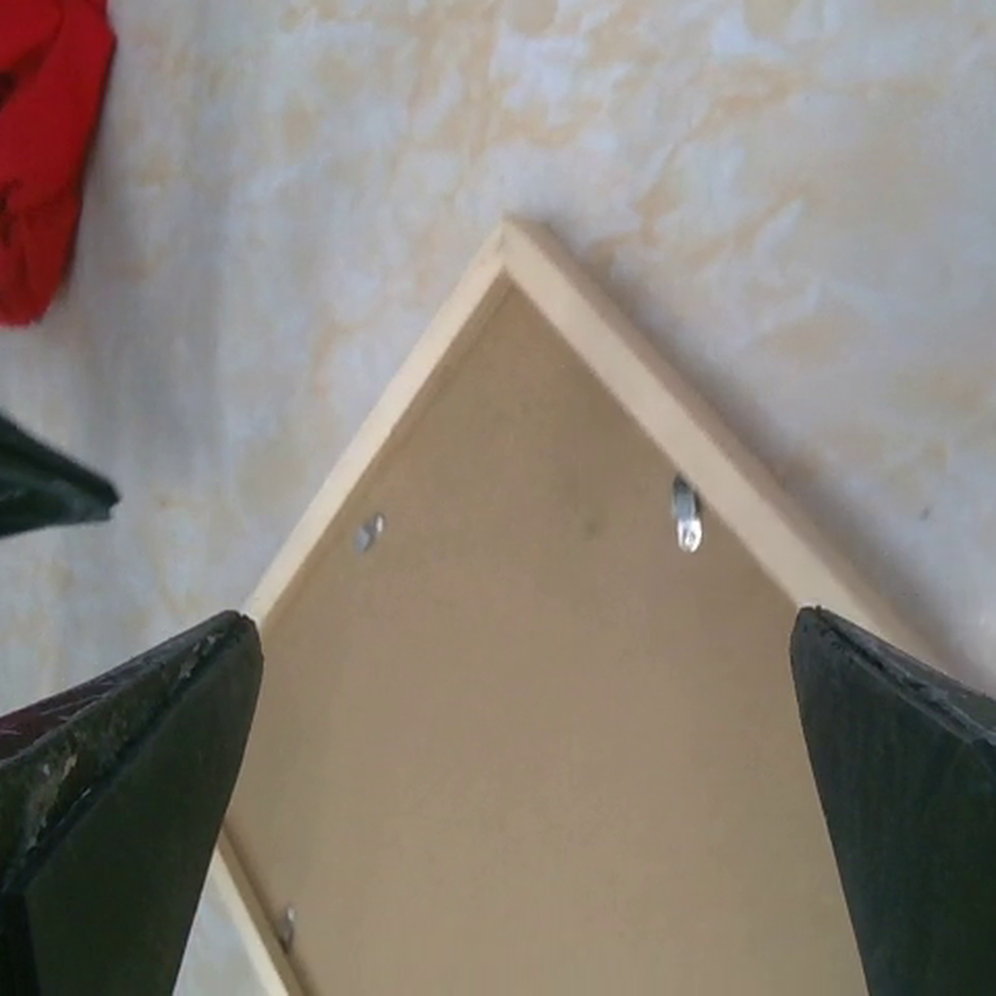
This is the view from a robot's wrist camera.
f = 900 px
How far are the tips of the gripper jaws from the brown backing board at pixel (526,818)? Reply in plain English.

Measured from the fingertips, the brown backing board at pixel (526,818) is 9 inches away.

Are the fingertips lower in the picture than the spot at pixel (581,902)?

No.

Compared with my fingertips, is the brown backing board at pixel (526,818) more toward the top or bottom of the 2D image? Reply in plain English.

The brown backing board at pixel (526,818) is nearer the bottom of the 2D image than the fingertips.

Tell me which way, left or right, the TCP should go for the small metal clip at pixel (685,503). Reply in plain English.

The side of the gripper that the small metal clip at pixel (685,503) is on is the right.

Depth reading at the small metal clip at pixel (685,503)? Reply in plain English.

From the lens, the small metal clip at pixel (685,503) is about 12 inches away.

